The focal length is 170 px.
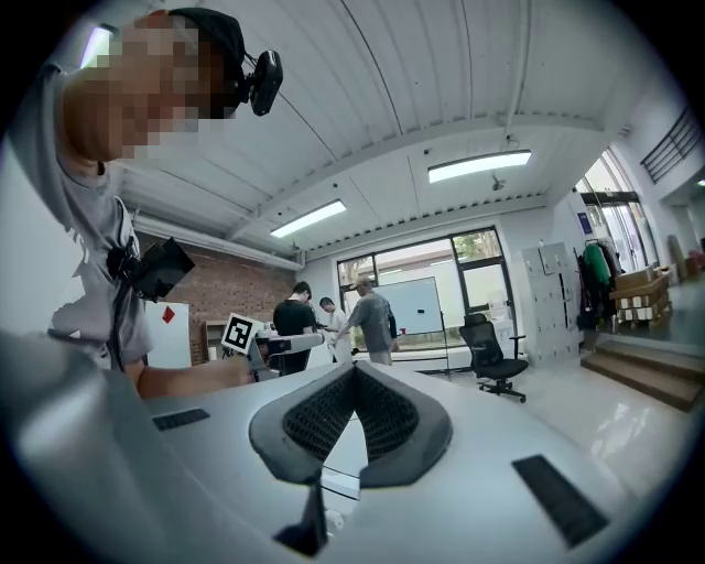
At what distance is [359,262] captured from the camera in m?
3.75

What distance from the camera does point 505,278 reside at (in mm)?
2441

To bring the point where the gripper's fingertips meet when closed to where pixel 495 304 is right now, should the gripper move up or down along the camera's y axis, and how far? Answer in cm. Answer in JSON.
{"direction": "down", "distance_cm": 28.6}

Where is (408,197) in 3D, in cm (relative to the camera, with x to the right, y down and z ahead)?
(82.3, -126.8, 228.5)

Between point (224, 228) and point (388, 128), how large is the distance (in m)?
2.88

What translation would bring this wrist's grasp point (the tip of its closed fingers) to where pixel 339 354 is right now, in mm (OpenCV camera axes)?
(-172, 909, 2009)

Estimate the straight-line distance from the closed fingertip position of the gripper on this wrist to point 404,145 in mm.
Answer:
1781

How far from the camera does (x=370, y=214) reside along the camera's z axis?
8.770ft

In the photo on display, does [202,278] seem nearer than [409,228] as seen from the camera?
Yes

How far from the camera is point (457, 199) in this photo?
7.683 ft

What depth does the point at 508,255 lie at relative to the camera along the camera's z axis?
2.34 meters

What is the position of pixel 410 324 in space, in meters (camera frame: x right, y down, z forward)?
(0.923, 0.687, 2.580)

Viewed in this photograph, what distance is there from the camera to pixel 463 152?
1400 millimetres

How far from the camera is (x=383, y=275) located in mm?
3487

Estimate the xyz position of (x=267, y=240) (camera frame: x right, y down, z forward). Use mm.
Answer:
(-1743, -838, 3108)

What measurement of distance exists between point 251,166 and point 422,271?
3.18m

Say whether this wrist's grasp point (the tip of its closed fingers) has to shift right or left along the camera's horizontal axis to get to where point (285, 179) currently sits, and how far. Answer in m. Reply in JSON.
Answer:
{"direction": "left", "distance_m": 0.781}

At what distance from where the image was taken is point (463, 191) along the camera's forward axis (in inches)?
82.67

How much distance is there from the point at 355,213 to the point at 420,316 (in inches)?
77.82

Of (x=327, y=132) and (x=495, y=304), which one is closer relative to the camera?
(x=327, y=132)

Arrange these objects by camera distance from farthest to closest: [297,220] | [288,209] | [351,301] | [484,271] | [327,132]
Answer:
[351,301]
[484,271]
[288,209]
[297,220]
[327,132]

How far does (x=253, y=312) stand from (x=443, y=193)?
12.673ft

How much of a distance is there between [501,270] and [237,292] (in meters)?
4.88

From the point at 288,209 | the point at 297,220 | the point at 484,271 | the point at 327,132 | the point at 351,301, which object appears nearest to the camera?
the point at 327,132

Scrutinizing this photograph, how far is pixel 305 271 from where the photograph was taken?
407.3cm

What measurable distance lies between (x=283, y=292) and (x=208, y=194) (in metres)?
2.53

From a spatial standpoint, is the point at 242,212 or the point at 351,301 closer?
the point at 242,212
